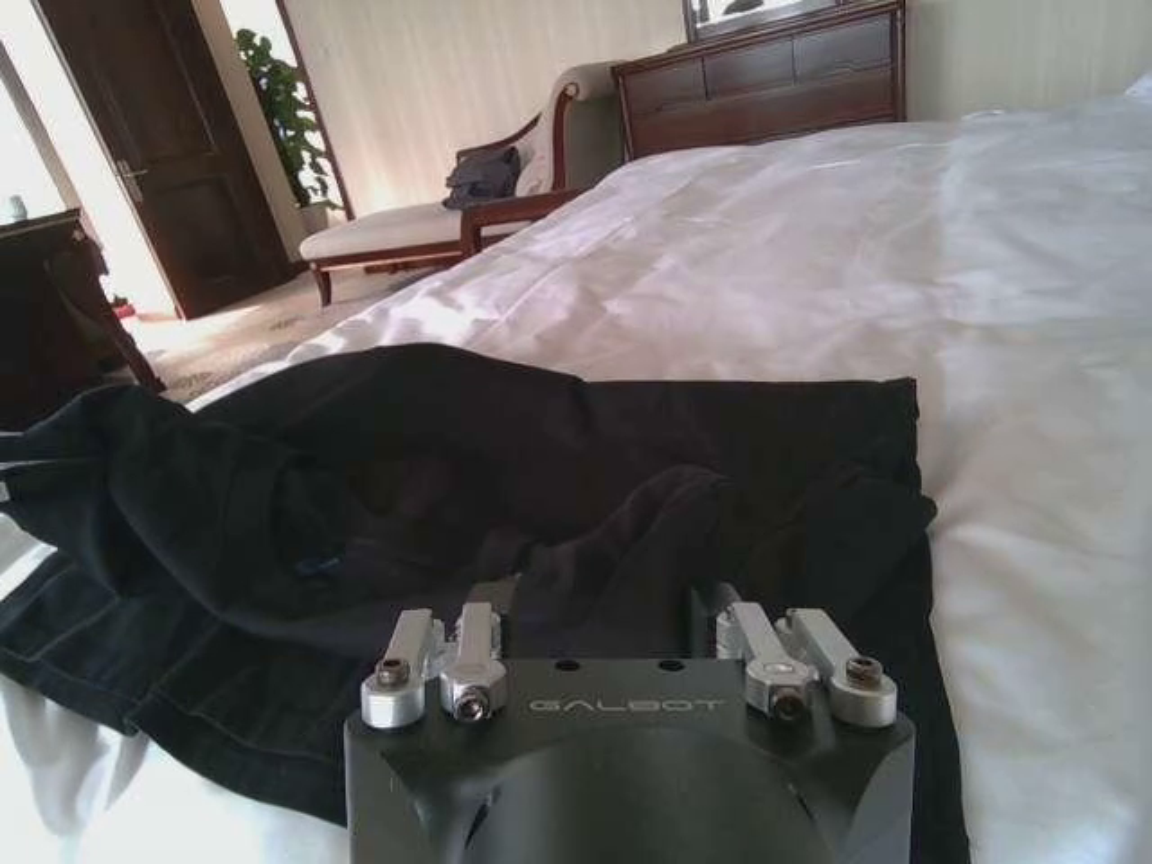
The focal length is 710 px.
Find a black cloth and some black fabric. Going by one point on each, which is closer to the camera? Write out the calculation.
Black cloth: pixel (245, 540), depth ≈ 35.6 cm
Black fabric: pixel (486, 175), depth ≈ 347.6 cm
Compare the depths: 35.6 < 347.6
Answer: black cloth
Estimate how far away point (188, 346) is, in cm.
384.1
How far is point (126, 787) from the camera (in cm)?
28.9
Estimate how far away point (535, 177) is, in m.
3.329
